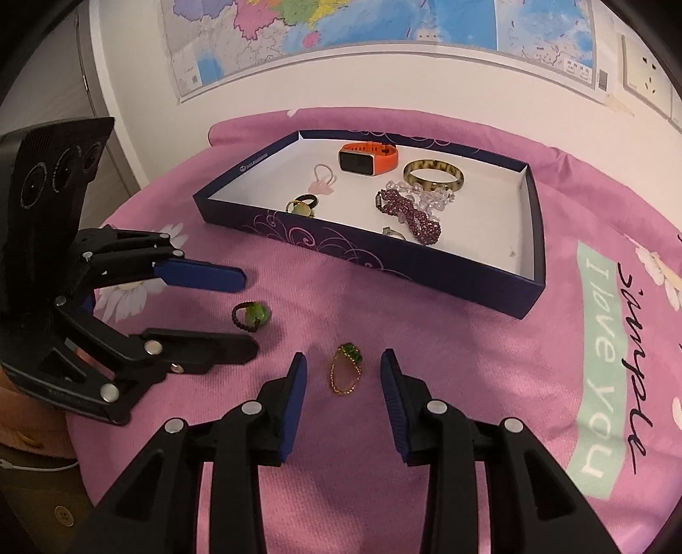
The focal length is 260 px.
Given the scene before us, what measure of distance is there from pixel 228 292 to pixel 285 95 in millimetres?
426

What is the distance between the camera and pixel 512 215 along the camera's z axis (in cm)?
19.1

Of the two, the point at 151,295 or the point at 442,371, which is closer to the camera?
the point at 442,371

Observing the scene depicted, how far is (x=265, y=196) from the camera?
250 millimetres

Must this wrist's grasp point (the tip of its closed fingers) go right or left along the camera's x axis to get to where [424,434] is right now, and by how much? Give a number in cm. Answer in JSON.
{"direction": "right", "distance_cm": 2.4}

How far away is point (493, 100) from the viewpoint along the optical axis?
223 mm

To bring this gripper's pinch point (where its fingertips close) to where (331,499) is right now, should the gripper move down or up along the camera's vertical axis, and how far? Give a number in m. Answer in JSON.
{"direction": "down", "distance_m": 0.052}

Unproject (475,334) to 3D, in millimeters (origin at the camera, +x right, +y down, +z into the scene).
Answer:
(74, 22, 130)

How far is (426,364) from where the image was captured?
0.12 meters

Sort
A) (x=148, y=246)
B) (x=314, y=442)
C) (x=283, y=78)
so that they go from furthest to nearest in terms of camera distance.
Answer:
(x=283, y=78), (x=148, y=246), (x=314, y=442)

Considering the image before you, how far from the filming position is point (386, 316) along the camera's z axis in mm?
145

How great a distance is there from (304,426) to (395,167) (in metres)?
0.26

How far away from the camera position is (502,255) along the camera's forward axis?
0.535ft

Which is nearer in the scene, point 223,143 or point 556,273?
point 556,273

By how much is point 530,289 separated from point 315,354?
0.396 ft

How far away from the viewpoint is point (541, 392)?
0.10 metres

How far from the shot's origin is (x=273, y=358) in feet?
0.45

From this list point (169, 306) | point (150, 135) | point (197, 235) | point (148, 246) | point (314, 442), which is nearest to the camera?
point (314, 442)

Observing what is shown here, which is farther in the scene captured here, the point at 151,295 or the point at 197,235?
the point at 197,235

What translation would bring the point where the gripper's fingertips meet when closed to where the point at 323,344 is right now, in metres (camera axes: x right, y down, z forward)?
(-0.011, -0.010, 0.010)

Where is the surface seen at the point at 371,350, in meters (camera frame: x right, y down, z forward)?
(0.015, 0.029, 0.133)

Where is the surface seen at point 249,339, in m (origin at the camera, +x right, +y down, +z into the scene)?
(-0.042, 0.020, 0.113)

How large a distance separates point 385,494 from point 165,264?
0.553ft

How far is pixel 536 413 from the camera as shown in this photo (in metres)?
0.10

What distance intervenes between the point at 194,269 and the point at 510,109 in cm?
38.6

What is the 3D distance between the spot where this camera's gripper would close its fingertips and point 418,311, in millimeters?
52

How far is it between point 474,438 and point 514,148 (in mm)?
337
